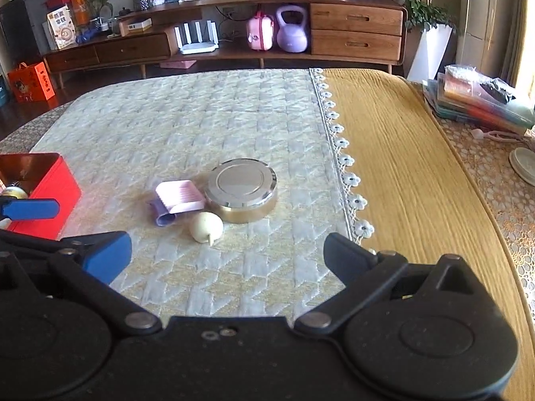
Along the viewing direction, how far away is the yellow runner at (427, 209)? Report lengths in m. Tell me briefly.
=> 0.267 metres.
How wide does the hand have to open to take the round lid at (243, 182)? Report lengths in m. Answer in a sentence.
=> My estimate is 0.071 metres.
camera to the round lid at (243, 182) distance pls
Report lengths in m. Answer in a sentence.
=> It's roughly 0.304 metres from the lens.
